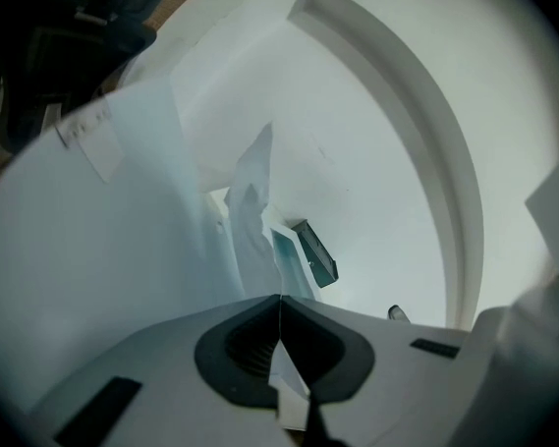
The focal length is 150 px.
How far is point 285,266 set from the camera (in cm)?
40.4

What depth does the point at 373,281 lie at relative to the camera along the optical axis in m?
0.66

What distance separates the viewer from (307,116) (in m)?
0.48

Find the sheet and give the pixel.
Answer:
(253, 202)

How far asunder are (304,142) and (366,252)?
0.54 m

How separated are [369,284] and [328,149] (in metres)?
0.67

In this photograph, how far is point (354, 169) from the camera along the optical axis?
1.674 feet

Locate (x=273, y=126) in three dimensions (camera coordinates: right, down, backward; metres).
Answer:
(-0.022, -0.374, -0.513)

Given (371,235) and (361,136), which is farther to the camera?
(371,235)

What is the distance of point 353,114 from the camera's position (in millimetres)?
437

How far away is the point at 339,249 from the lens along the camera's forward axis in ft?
2.09

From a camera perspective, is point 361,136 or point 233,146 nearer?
point 361,136

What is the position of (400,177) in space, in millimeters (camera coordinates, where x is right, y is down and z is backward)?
(470, -181, -475)

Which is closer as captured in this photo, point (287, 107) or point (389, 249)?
point (287, 107)

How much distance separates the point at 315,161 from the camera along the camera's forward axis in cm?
53.1

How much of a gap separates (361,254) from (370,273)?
12.9 centimetres

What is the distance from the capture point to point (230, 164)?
0.60 m

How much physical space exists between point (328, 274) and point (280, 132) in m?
0.57
